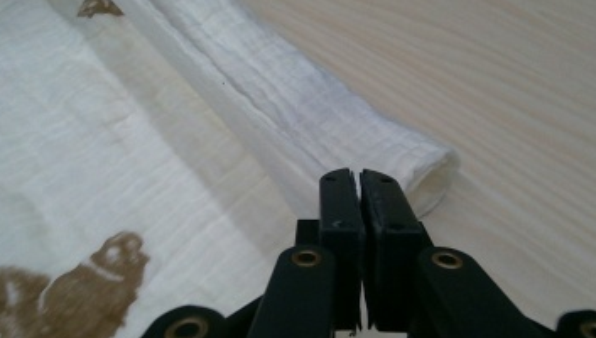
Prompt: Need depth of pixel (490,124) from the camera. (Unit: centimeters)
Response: 18.8 cm

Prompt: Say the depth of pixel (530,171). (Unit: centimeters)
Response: 17.2 cm

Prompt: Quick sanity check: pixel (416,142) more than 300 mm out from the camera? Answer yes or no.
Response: no

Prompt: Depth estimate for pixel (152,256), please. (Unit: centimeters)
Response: 15.7 cm

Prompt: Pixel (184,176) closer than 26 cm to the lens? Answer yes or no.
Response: yes

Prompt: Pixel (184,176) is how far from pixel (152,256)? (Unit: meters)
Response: 0.039 m

